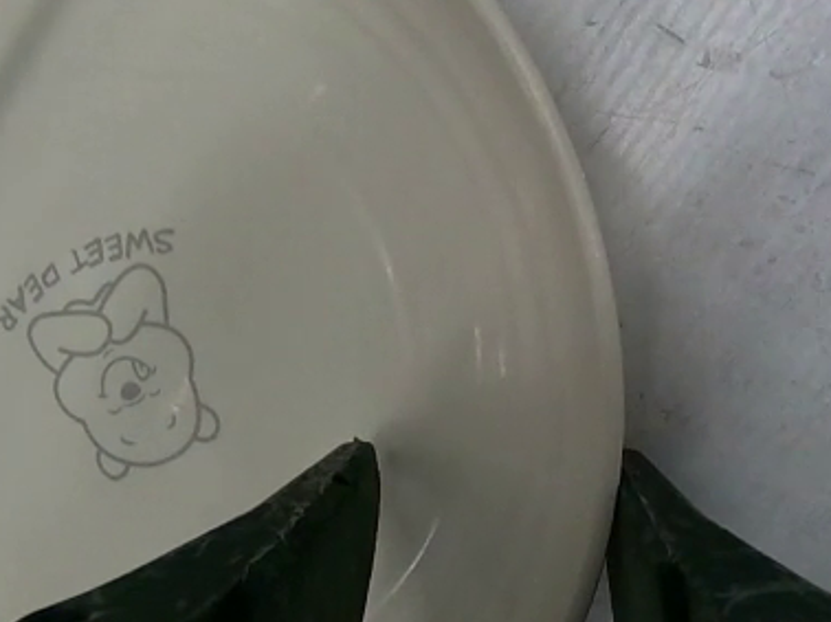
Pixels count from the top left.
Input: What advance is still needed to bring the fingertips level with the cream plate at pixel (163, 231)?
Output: 0.036 m along the approach axis.
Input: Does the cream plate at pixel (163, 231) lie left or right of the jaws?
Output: Easy: left.
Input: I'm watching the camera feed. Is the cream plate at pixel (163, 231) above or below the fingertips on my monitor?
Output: In the picture, the cream plate at pixel (163, 231) is above the fingertips.
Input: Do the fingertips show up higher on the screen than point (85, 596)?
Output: Yes.
